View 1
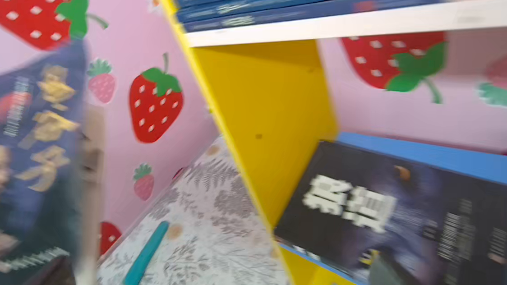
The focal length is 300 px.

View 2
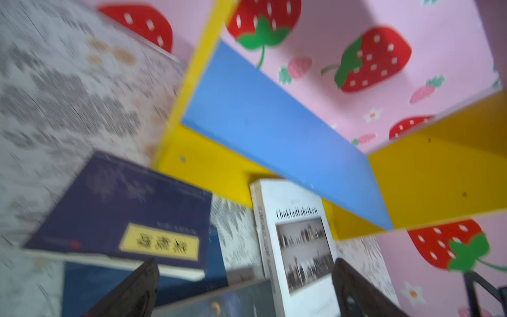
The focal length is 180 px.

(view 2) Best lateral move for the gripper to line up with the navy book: left.
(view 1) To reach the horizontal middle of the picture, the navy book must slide left.
